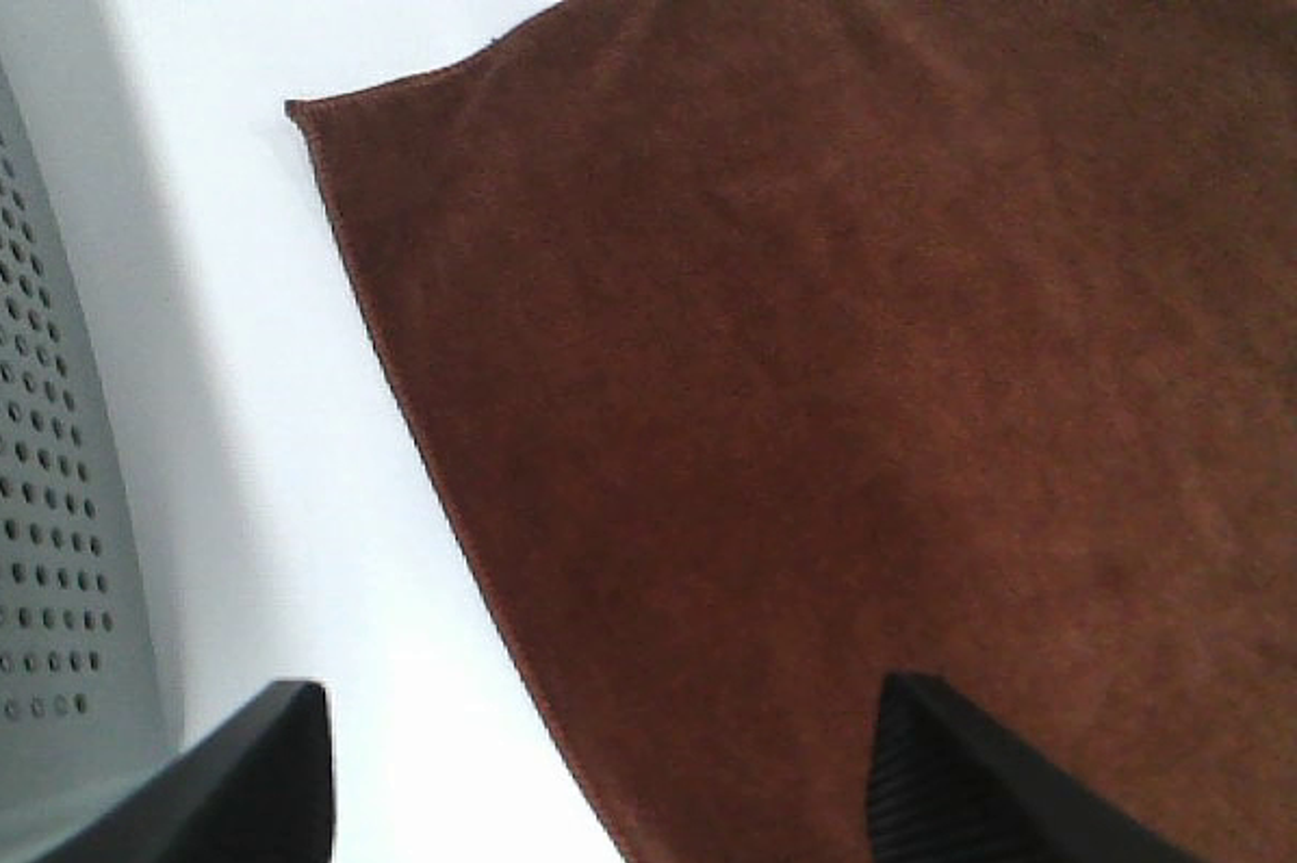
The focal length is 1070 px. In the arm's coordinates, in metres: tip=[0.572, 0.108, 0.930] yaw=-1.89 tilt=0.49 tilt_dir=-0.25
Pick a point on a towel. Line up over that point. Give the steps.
Towel: pixel (842, 434)
Spot straight below the gripper: (607, 661)
Gap right in the picture: about 0.071 m
Gap up in the picture: about 0.069 m
Picture right, in the arm's axes = (cos(yaw), sin(yaw)) = (cos(-1.89), sin(-1.89)) = (-0.314, -0.949)
Picture up, in the arm's axes = (-sin(yaw), cos(yaw)) = (0.949, -0.314)
Move = gap right * picture right + gap up * picture up = 0.071 * (-0.314, -0.949) + 0.069 * (0.949, -0.314) = (0.043, -0.089) m
Target = tip + move = (0.572, 0.108) + (0.043, -0.089) = (0.615, 0.019) m
Length of the move = sqrt(0.043^2 + (-0.089)^2) = 0.099 m
Lined up before the move (within 0.02 m)? 0.099 >= 0.02, so no
